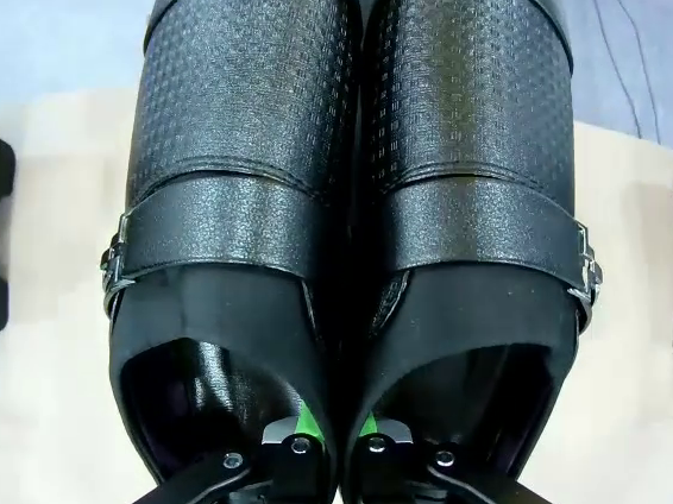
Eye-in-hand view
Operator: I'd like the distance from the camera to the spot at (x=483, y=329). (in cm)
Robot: 8.8cm
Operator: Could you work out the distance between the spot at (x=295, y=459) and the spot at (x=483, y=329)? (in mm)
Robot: 52mm
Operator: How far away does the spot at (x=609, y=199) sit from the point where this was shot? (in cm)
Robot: 30.9cm
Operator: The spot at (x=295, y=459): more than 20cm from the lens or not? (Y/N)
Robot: N
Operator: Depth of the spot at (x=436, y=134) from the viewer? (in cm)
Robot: 10.2cm
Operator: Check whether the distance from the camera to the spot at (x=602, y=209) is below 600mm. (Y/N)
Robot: Y
